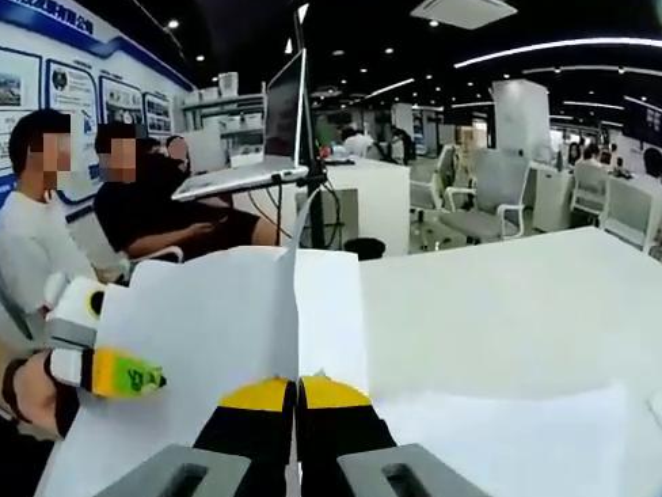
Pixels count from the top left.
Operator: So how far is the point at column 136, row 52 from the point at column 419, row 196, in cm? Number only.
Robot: 348
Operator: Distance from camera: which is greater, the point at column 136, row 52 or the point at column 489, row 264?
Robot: point at column 136, row 52
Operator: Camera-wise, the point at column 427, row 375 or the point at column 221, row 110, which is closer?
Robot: point at column 427, row 375
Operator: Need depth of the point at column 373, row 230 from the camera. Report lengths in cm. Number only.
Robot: 203
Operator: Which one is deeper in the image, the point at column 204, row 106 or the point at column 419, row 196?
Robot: point at column 204, row 106
